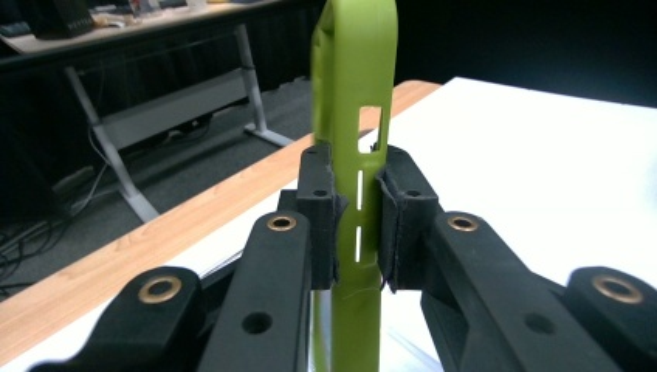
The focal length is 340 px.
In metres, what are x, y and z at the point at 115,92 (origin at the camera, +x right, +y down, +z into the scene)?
(-0.952, -0.421, 1.493)

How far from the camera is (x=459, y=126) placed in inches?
18.67

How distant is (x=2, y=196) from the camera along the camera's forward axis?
3.840 ft

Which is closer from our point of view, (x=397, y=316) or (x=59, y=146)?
(x=397, y=316)

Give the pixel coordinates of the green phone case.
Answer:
(357, 117)

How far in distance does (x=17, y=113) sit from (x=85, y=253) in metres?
0.579

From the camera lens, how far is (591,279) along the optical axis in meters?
0.062

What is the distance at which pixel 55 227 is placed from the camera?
144.0 centimetres

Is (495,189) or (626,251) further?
(495,189)

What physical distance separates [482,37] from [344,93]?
3.591ft

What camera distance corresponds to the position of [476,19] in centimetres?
98.8

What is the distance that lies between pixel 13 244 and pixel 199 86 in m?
1.009

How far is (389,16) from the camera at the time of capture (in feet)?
0.281

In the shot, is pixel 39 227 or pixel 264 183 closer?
pixel 264 183

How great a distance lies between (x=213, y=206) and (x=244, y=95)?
1.527 meters

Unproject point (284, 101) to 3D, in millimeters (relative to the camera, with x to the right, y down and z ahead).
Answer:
(-296, -569, 2258)

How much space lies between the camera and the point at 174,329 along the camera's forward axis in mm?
54

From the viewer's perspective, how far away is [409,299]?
0.833 feet
